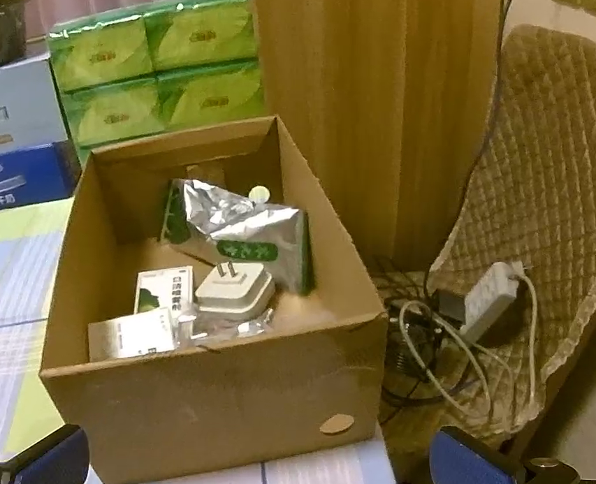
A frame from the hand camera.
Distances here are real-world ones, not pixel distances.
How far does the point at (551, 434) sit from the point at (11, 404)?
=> I get 92.7 cm.
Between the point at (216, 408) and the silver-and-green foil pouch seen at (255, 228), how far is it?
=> Straight line: 23.0 cm.
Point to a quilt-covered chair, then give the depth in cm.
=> (562, 200), 70.3 cm
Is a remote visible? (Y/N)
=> N.
